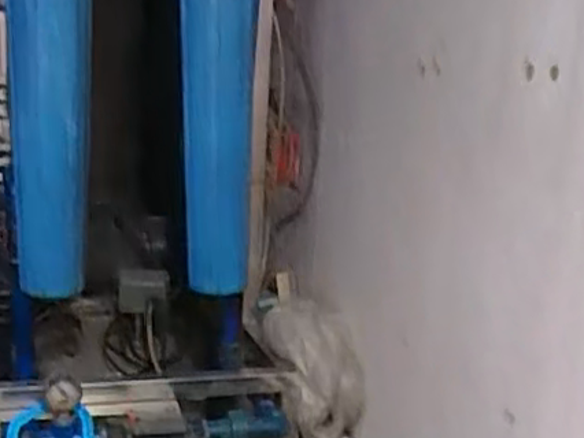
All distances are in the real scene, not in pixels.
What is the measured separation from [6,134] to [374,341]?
1044 mm

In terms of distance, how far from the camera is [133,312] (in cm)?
170.1

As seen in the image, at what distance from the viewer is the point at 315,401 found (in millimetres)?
1424

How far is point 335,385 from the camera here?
1.41m

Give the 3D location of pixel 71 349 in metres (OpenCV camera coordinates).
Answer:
(-0.451, 0.268, 1.820)

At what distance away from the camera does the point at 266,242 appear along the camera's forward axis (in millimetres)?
1717

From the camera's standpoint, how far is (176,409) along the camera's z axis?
135.1cm

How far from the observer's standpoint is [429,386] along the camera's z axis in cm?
127.2

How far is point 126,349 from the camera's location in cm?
176.3

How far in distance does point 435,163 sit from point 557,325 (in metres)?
0.40

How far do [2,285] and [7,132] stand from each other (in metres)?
0.34

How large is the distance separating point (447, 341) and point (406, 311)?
99mm

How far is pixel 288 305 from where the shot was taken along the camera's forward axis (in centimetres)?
165.0

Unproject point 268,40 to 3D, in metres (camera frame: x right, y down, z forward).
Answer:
(-0.042, -0.309, 1.594)

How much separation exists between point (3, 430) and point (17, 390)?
0.212 ft

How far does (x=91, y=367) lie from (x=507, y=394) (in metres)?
1.03

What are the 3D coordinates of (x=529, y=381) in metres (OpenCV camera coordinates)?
(0.261, 0.178, 0.984)

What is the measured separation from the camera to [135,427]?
1265mm
